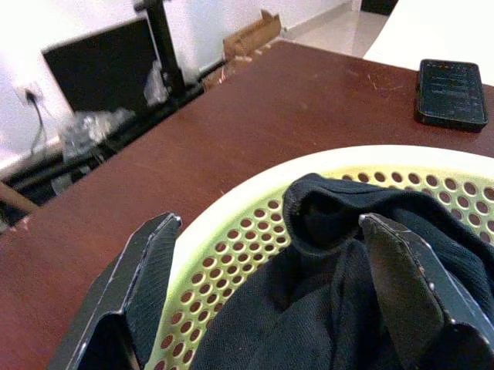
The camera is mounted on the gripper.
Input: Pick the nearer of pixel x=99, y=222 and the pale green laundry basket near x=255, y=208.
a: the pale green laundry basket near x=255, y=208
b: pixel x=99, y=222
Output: a
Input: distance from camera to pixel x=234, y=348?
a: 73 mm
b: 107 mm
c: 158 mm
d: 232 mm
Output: c
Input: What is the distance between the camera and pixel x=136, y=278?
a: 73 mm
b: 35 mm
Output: a
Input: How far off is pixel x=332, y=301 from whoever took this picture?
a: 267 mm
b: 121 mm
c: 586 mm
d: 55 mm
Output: b
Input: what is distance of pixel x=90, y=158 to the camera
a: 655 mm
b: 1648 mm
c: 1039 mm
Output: c
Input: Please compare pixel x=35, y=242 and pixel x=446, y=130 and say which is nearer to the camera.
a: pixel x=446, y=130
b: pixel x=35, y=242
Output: b
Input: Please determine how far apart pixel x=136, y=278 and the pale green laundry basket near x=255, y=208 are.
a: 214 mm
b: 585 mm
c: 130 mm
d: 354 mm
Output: c
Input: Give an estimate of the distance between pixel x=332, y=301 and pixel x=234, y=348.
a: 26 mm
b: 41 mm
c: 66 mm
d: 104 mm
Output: c
